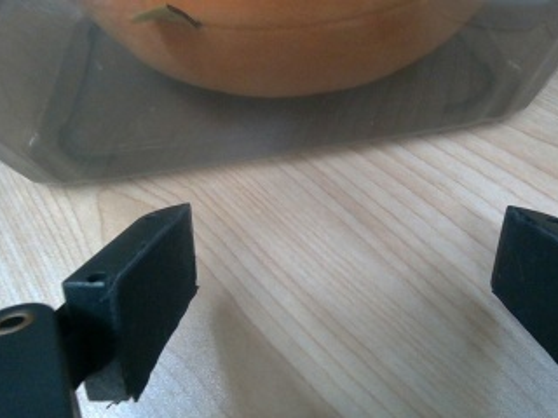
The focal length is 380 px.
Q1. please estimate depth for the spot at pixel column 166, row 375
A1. about 103 mm

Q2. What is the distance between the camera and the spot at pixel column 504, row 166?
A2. about 124 mm

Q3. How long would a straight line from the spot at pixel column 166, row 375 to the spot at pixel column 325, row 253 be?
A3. about 55 mm

